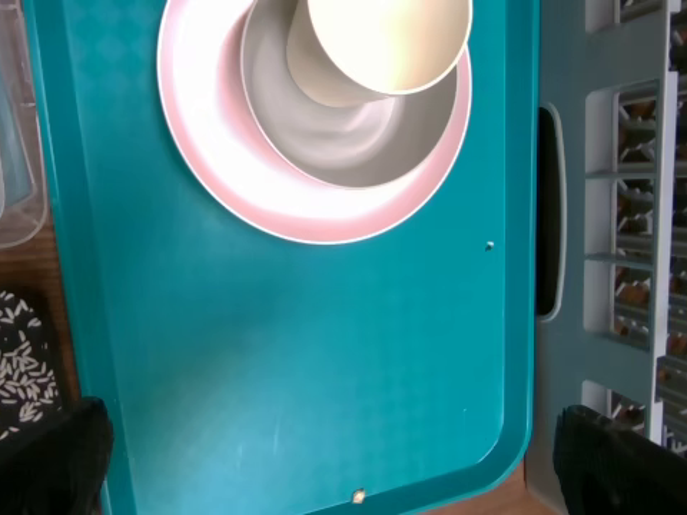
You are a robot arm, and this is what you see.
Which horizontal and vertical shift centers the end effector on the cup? 1.7 centimetres right, 6.5 centimetres up
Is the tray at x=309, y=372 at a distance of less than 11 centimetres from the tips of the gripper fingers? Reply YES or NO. NO
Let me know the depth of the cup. 19.5 centimetres
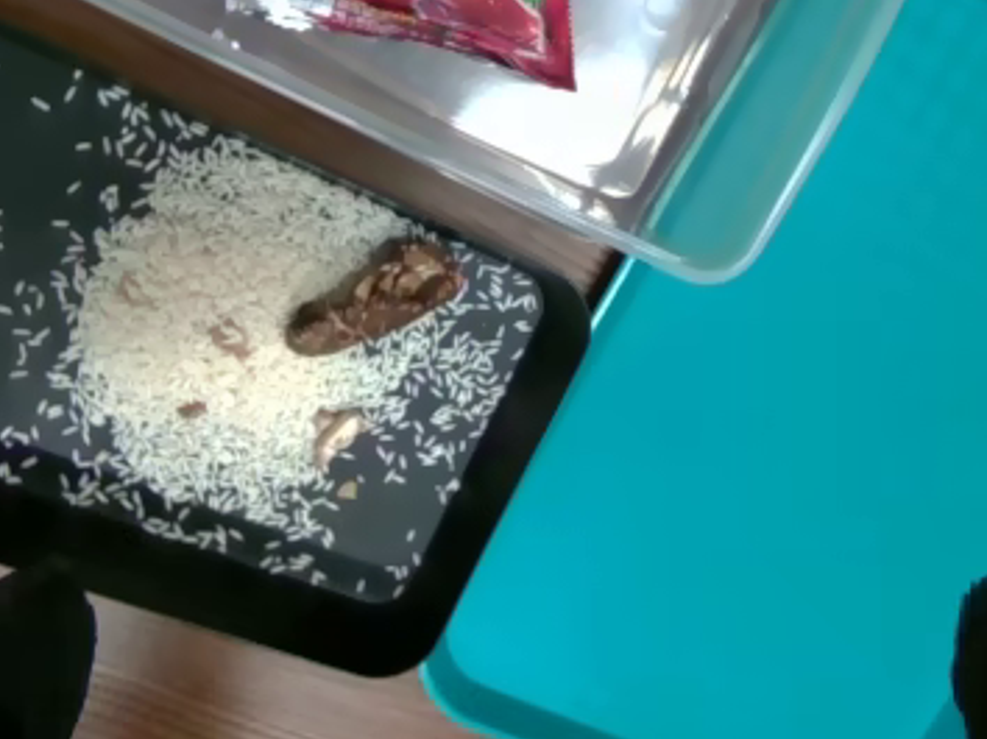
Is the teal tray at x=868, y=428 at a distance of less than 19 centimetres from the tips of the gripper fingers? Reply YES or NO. NO
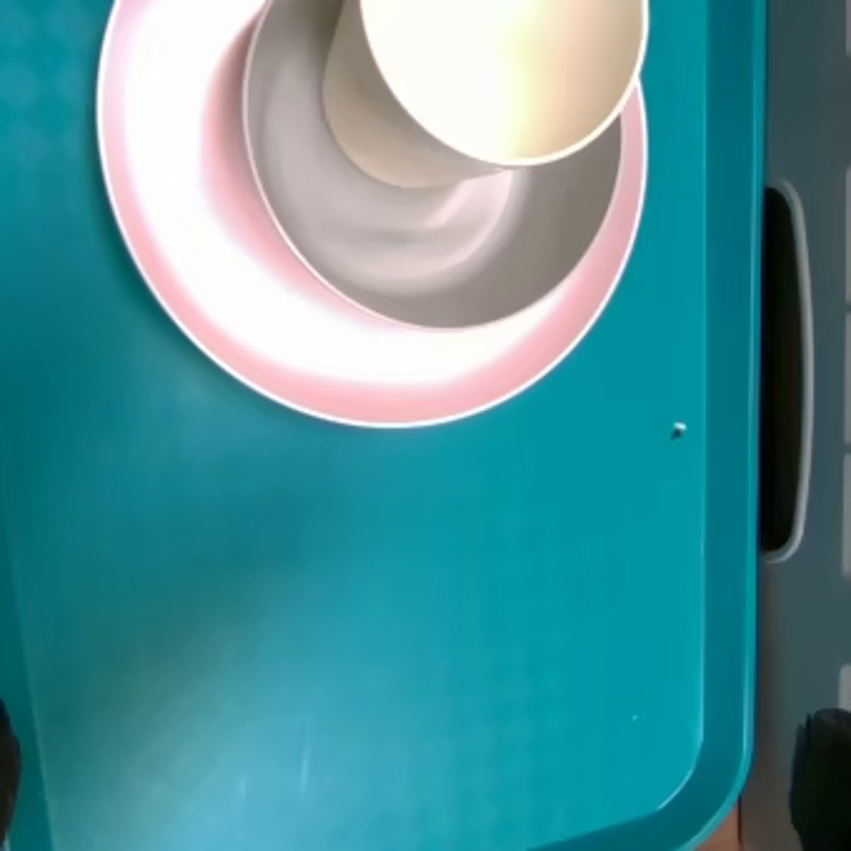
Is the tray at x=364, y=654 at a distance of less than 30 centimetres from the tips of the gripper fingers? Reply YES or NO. YES
